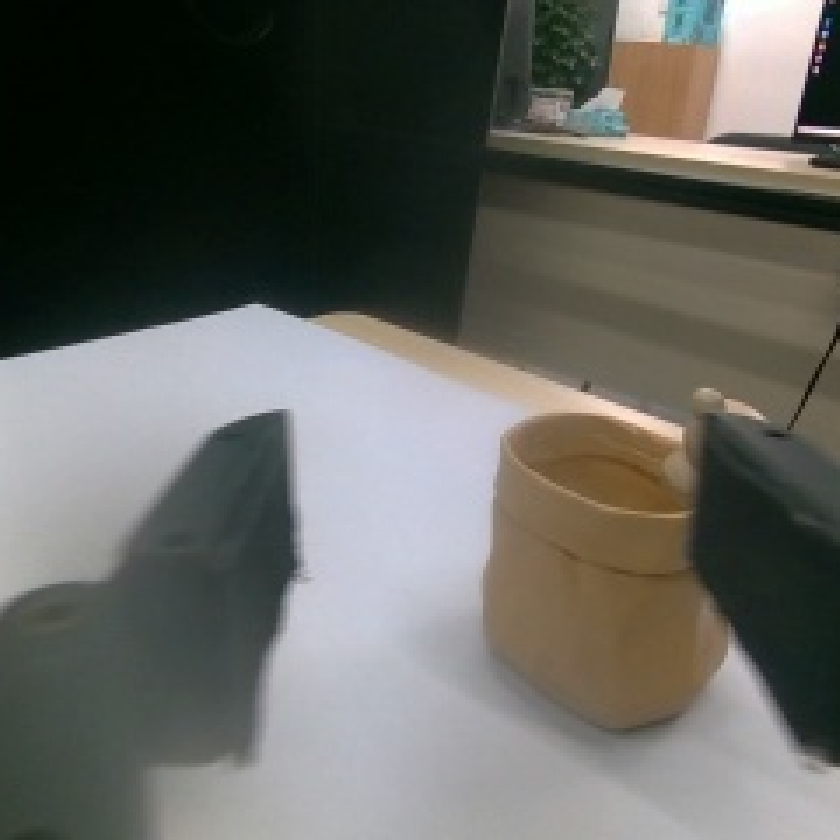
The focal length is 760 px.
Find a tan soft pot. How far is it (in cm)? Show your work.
Location: (603, 624)
Opposite edges: (544, 419), (634, 725)
Apparent size = √((634 - 544)² + (725 - 419)²) = 319 px
True size ≈ 10.4 cm
Depth = focal length · true size / apparent size = 760 · 10.4 / 319 = 24.8 cm
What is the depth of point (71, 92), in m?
1.15
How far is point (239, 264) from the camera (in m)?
1.44
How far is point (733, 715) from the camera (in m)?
0.25
